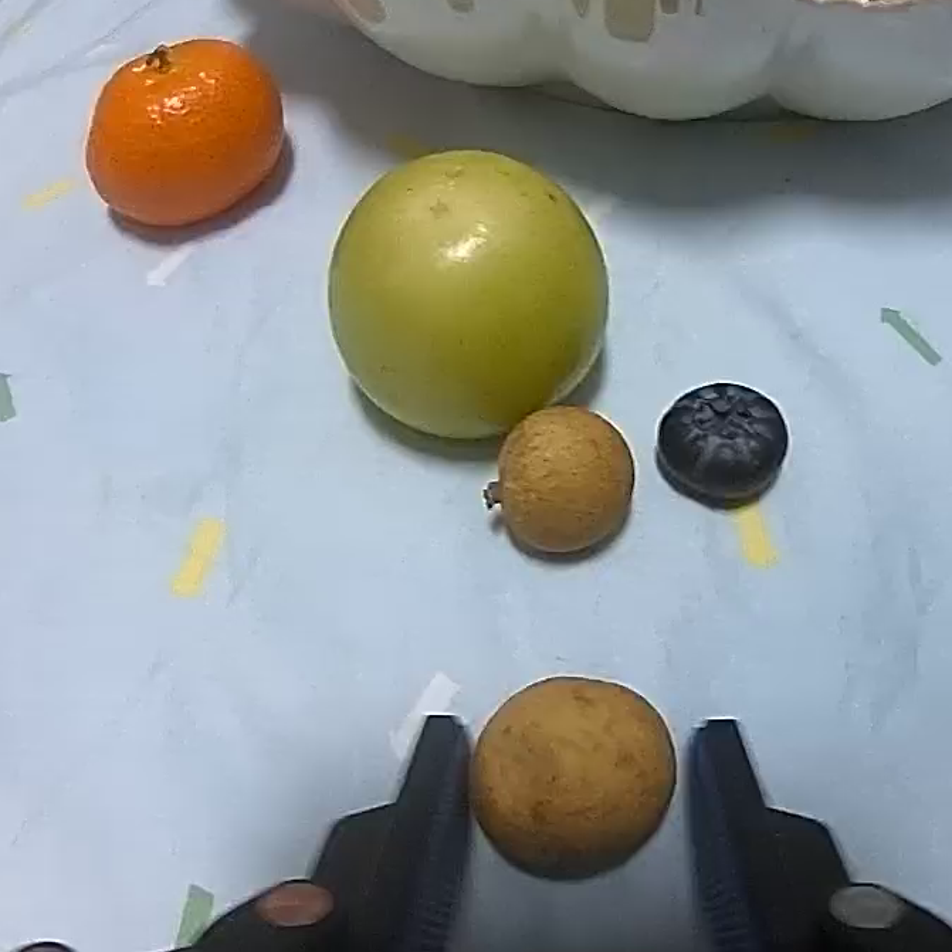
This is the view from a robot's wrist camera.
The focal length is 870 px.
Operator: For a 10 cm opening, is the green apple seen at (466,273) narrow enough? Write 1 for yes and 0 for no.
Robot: 1
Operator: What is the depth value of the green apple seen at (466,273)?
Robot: Roughly 12.7 cm
